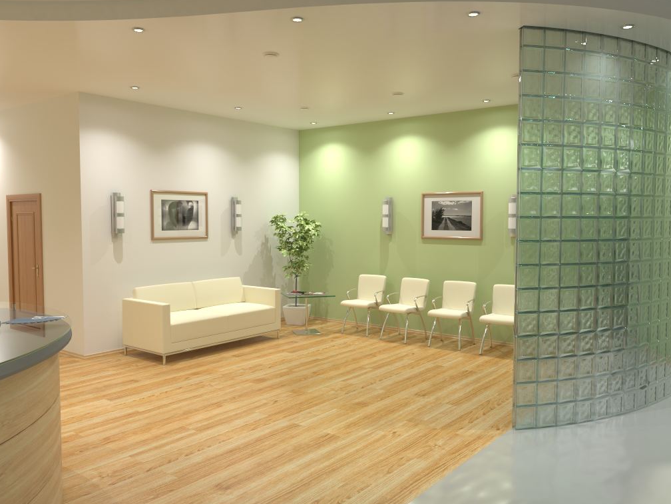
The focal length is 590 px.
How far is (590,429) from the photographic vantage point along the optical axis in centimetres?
504

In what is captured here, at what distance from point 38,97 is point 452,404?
638 cm

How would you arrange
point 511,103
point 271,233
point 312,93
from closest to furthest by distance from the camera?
point 312,93 → point 511,103 → point 271,233

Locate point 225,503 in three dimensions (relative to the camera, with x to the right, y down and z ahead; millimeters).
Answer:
(-690, 1579, 3718)

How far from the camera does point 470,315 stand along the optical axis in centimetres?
863

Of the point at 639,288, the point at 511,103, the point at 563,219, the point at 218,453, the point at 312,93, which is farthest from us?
the point at 511,103

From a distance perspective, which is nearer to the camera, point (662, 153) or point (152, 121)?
point (662, 153)

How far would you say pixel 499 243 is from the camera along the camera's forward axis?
832cm

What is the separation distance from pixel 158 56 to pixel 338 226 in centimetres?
492

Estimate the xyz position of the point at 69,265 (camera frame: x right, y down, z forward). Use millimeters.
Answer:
(-3439, 176, 7634)

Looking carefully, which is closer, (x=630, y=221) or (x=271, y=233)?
(x=630, y=221)

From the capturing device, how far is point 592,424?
5.15 m

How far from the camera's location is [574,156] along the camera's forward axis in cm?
500

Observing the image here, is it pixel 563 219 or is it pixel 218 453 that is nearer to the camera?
pixel 218 453

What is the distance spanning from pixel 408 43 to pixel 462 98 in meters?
2.63

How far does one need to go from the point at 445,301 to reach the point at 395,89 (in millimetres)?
3162

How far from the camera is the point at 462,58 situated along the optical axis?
18.9 feet

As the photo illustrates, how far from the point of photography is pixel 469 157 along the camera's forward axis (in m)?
8.54

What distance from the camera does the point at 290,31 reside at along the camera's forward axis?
4955 millimetres

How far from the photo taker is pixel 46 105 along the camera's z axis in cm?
781

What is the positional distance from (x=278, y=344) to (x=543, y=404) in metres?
4.23

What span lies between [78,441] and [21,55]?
3.68 meters

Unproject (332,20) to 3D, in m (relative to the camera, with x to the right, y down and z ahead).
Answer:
(-0.02, -1.83, 4.67)
